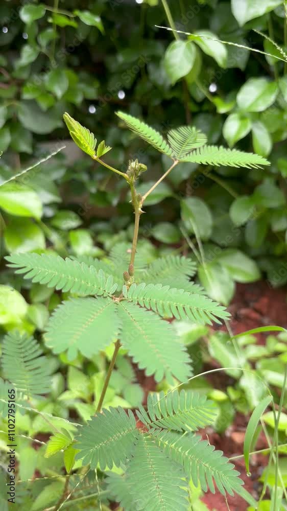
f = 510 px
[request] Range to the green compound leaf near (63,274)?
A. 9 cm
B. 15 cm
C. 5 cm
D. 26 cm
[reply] D. 26 cm
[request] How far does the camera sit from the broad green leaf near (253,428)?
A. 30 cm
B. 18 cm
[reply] A. 30 cm
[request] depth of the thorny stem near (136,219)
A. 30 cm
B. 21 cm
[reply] A. 30 cm
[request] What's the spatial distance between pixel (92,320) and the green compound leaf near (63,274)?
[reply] 4 cm
